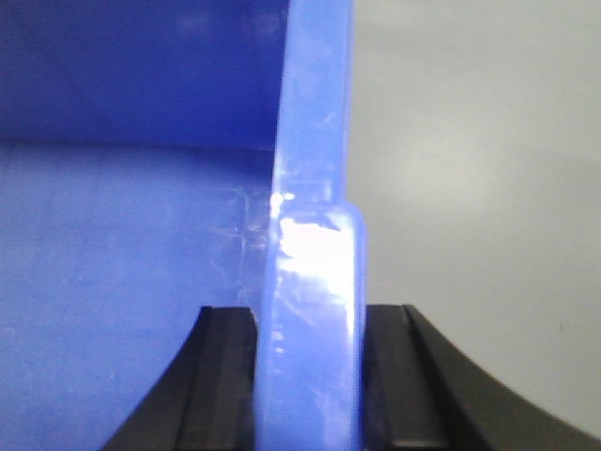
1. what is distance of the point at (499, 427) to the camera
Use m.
0.067 metres
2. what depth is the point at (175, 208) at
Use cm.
29.4 centimetres
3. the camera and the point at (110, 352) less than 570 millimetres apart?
Yep
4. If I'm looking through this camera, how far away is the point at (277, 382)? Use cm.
9.3 centimetres
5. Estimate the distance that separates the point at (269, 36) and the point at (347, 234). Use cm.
13.9 centimetres
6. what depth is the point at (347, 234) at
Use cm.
11.1 centimetres
